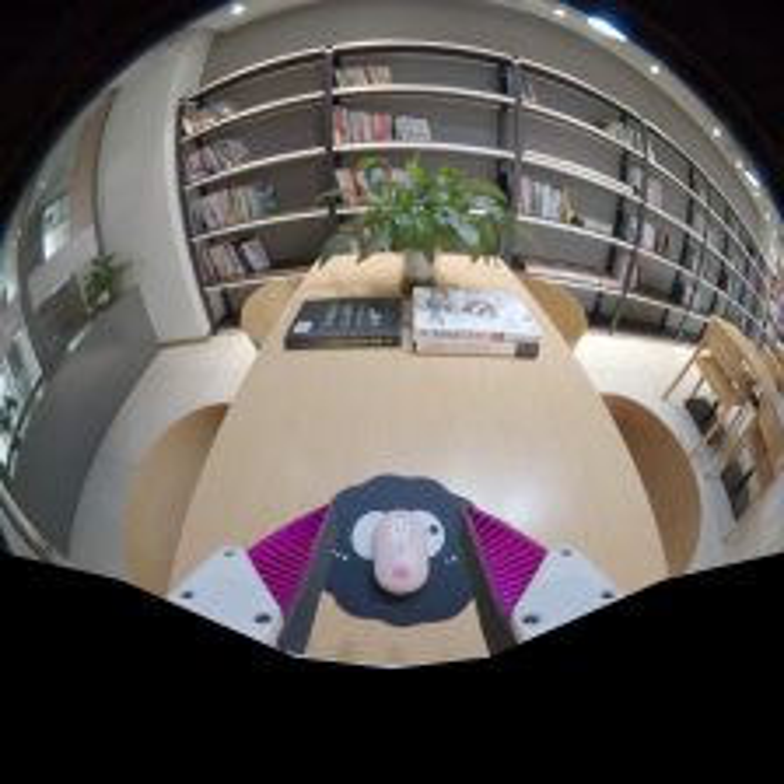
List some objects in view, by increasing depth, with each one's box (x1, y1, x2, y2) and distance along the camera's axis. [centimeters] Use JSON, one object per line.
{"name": "black mouse pad", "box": [326, 476, 472, 626], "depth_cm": 29.7}
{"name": "pink computer mouse", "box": [374, 511, 430, 595], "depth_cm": 29.9}
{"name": "wooden table", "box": [172, 256, 665, 665], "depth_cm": 43.4}
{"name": "wooden chair", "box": [122, 406, 228, 595], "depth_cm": 44.5}
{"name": "white book", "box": [413, 340, 539, 357], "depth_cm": 60.0}
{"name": "green potted plant", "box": [318, 154, 539, 284], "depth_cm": 60.1}
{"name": "white book", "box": [413, 287, 542, 343], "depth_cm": 62.1}
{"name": "black book", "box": [284, 298, 402, 350], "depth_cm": 65.3}
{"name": "wooden chair", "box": [518, 273, 588, 346], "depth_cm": 88.9}
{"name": "wooden chair", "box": [242, 276, 301, 346], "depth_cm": 94.3}
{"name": "white book", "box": [242, 238, 270, 273], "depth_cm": 188.8}

